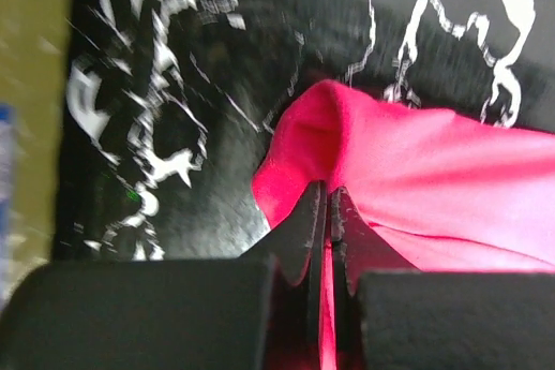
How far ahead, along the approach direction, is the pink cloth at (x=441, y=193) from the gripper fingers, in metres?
0.021 metres

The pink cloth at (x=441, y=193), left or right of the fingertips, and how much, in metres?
right by 0.048 metres

